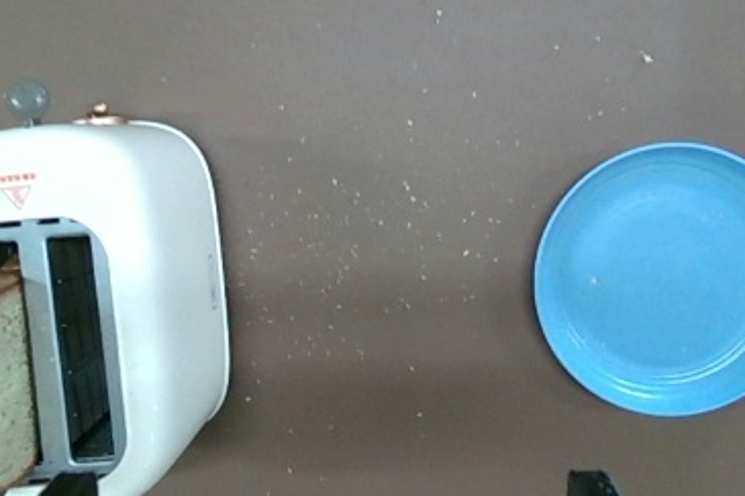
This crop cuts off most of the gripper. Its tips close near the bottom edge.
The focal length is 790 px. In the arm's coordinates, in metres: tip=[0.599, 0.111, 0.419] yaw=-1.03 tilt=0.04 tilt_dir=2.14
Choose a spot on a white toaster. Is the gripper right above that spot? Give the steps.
White toaster: pixel (166, 282)
Going straight down, the gripper lands at: (397, 220)
Error right in the image ≈ -0.129 m
Error up in the image ≈ -0.016 m
Image right, in the arm's axes = (cos(yaw), sin(yaw)) = (cos(-1.03), sin(-1.03)) = (0.515, -0.857)
Image up, in the arm's axes = (-sin(yaw), cos(yaw)) = (0.857, 0.515)
Move = error right × image right + error up × image up = -0.129 × (0.515, -0.857) + (-0.016) × (0.857, 0.515) = (-0.080, 0.102) m
Target = tip + move = (0.599, 0.111) + (-0.080, 0.102) = (0.519, 0.213) m
Length of the move = √((-0.080)² + 0.102²) = 0.130 m
Lined up (within 0.02 m)? 0.130 ≥ 0.02, so no
